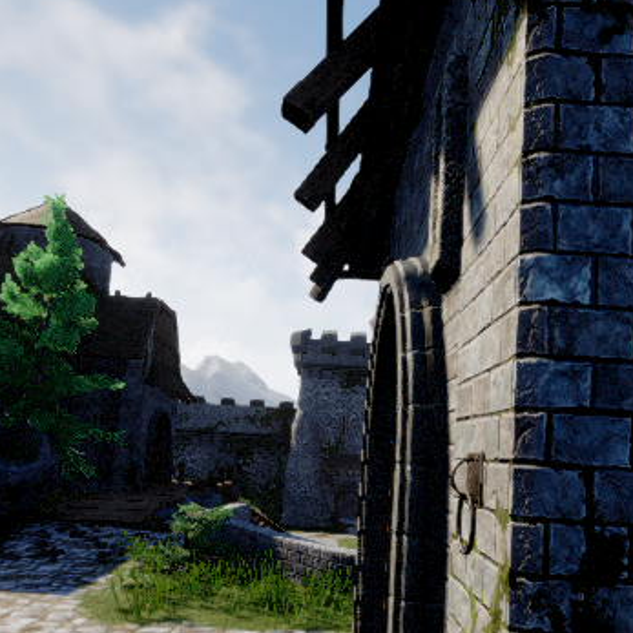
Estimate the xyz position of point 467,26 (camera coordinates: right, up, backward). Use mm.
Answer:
(906, 1679, -3725)

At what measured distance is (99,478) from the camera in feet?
83.1

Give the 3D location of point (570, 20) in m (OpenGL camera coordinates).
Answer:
(0.93, 1.05, -2.28)

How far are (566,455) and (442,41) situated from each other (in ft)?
12.2

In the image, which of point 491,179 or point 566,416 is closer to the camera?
point 566,416

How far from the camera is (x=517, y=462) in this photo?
195 cm

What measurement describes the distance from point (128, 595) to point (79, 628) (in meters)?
1.75

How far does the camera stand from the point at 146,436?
26.9 metres

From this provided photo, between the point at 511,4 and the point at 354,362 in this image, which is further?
the point at 354,362

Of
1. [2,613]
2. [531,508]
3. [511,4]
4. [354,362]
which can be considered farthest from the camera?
[354,362]

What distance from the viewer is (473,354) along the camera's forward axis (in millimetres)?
2656

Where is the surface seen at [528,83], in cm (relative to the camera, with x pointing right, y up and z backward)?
(78, 83, -227)

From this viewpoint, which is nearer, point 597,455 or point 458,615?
point 597,455

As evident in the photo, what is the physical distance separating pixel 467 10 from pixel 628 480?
9.89ft

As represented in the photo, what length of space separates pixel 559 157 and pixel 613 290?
0.52 metres

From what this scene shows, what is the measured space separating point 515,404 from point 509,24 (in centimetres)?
159

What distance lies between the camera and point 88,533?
44.4 ft

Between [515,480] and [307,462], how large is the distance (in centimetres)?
4903

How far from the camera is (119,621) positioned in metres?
7.08

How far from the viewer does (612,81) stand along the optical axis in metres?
2.23

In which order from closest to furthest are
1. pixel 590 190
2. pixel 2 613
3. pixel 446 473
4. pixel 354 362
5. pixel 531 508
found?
1. pixel 531 508
2. pixel 590 190
3. pixel 446 473
4. pixel 2 613
5. pixel 354 362

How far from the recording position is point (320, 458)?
1967 inches

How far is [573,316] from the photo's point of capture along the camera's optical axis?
203 centimetres
